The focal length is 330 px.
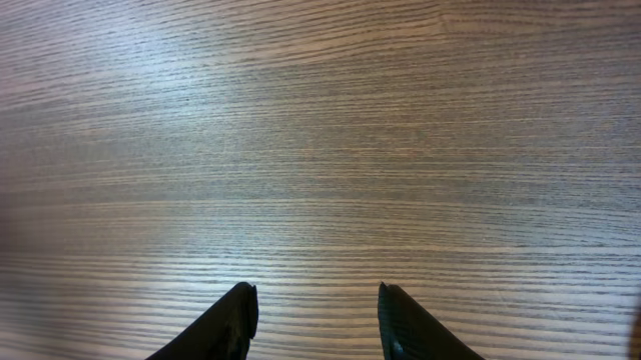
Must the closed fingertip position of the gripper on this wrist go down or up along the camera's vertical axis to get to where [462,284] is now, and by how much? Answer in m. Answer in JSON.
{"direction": "down", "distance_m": 0.033}

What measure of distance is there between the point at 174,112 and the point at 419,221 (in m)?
0.173

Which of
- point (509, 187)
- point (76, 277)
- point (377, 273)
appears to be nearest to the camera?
point (509, 187)

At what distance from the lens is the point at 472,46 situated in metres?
0.169

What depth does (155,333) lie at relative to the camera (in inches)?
10.91

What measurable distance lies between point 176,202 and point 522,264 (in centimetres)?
23.2

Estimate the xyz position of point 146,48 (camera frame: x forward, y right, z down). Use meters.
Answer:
(0.207, -0.110, -0.084)

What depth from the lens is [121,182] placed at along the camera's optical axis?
240 millimetres

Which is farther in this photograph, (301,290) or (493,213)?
(301,290)

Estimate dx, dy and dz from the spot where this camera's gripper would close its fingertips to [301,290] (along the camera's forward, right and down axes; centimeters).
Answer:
(13.8, -1.1, 4.5)

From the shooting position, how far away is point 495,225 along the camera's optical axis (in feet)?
0.630

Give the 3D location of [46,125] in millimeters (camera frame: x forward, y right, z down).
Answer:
(240, -203, -40)

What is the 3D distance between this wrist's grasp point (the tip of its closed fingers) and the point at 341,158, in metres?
0.117

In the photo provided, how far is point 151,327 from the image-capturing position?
276 millimetres

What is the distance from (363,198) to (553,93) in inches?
4.56

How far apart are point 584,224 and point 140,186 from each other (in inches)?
11.28

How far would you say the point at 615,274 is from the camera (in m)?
0.185

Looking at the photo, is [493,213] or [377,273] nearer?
[493,213]

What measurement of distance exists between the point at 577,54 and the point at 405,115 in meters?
0.087

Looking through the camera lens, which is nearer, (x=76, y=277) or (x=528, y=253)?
(x=528, y=253)

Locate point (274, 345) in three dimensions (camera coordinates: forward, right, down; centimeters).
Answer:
(25.2, -3.3, 13.0)

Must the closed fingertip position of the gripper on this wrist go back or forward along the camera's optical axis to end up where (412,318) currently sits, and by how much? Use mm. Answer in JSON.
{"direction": "back", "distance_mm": 25}

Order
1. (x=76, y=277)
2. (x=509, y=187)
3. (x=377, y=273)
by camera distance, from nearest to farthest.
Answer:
(x=509, y=187) < (x=377, y=273) < (x=76, y=277)

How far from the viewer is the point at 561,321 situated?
0.200 m

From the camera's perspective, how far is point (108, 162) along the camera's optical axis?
0.780 ft

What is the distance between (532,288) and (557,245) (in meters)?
0.031

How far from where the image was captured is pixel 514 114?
0.570 feet
